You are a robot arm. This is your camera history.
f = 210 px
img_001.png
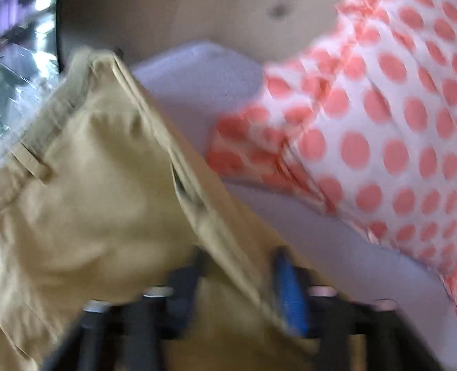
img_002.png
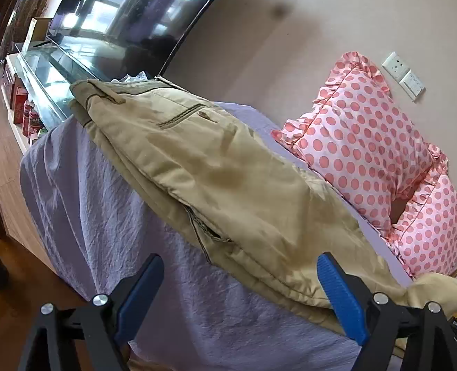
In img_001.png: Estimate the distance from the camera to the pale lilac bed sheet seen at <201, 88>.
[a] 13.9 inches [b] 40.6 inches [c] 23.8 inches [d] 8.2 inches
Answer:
[d] 8.2 inches
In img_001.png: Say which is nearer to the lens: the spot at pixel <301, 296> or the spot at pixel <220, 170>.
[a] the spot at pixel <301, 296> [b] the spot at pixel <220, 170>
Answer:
[a] the spot at pixel <301, 296>
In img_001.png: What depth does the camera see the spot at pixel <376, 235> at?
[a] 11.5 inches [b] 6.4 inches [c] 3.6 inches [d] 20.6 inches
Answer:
[b] 6.4 inches
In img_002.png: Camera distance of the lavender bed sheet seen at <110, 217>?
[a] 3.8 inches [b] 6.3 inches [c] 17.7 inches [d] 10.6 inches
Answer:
[b] 6.3 inches
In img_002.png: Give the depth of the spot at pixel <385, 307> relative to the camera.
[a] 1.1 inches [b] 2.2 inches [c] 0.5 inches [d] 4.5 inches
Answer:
[b] 2.2 inches
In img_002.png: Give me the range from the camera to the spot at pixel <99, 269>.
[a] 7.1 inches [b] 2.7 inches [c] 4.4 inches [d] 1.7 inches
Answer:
[a] 7.1 inches
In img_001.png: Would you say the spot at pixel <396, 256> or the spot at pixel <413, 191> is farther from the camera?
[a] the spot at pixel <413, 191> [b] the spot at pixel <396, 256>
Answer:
[b] the spot at pixel <396, 256>
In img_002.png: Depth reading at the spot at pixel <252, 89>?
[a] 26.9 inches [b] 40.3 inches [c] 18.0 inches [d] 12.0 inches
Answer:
[a] 26.9 inches
